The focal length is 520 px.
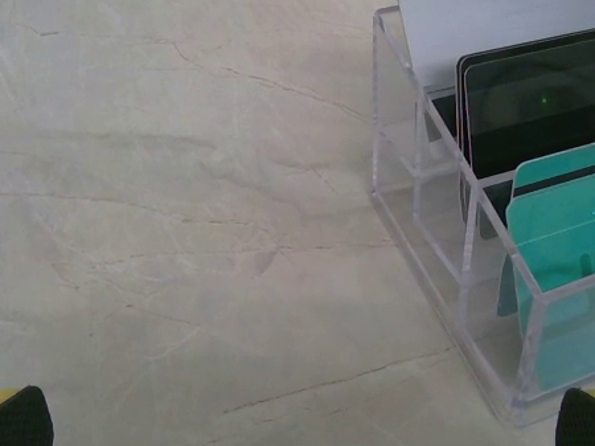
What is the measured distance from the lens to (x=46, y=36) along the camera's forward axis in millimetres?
260

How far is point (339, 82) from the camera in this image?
0.24m

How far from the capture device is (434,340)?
163 millimetres

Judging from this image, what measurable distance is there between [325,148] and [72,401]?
13.0 centimetres

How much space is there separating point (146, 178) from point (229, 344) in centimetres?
7.9

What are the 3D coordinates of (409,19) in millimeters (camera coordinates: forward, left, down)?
(160, -35, -63)

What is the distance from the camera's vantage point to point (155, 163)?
0.21 m

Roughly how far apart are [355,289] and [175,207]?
7.4cm

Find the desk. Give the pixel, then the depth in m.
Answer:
(150, 168), 0.206 m

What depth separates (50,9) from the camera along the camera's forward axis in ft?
0.90

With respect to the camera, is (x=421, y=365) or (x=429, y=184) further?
(x=429, y=184)

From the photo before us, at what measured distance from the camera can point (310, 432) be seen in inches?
5.74

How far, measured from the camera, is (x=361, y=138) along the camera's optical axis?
0.718 ft

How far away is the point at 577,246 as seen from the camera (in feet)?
0.47

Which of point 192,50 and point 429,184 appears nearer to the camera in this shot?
point 429,184

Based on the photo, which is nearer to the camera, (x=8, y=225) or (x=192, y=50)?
(x=8, y=225)

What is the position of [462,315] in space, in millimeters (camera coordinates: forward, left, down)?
(167, -53, 30)

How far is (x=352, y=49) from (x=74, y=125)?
0.443ft
